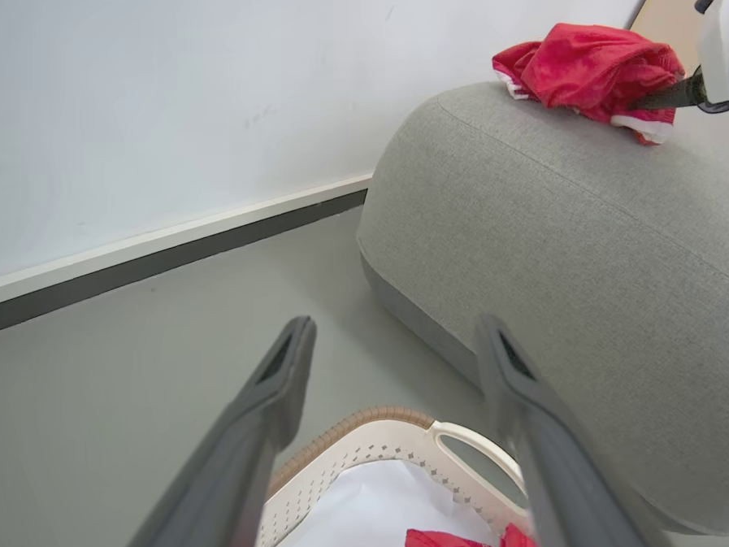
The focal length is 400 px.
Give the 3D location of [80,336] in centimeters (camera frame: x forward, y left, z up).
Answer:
(49.3, 35.1, -7.9)

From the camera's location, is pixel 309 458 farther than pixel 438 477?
No

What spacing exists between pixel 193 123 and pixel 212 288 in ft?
0.755

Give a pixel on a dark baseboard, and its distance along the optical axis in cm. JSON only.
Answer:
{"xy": [110, 271], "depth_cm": 53.5}

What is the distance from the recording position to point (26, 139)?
1.284 ft

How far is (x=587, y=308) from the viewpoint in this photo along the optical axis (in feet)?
1.183

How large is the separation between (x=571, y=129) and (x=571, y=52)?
2.98 inches

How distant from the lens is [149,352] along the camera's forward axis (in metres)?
0.500

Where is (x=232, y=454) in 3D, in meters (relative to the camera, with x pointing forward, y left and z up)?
(0.066, 0.022, -0.031)

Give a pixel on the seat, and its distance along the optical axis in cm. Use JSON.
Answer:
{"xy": [637, 271], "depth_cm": 33.3}

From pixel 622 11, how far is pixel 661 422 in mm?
1399

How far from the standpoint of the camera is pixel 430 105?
0.463 metres

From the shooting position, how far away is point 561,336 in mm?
384

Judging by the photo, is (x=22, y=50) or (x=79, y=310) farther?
(x=79, y=310)

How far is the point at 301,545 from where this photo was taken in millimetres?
331

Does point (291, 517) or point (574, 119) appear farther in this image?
point (574, 119)

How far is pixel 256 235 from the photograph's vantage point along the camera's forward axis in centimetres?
69.6

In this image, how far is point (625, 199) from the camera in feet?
1.152

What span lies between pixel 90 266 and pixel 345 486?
0.410 metres
